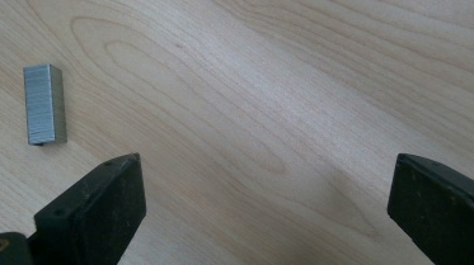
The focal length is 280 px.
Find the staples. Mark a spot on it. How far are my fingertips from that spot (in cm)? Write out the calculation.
Where the fingertips would meet: at (266, 168), depth ~ 11.2 cm
Staples: at (43, 104), depth ~ 12.3 cm
Ahead = object depth - fingertip depth = 12.3 - 11.2 = 1.1 cm
Right of the fingertips ~ -9.9 cm
Down from the fingertips ~ -2.8 cm
Total distance = sqrt(ahead**2 + right**2 + down**2) = sqrt(1.1**2 + (-9.9)**2 + (-2.8)**2) = 10.3 cm
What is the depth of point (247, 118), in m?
0.126
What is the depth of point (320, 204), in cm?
12.1
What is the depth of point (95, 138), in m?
0.128
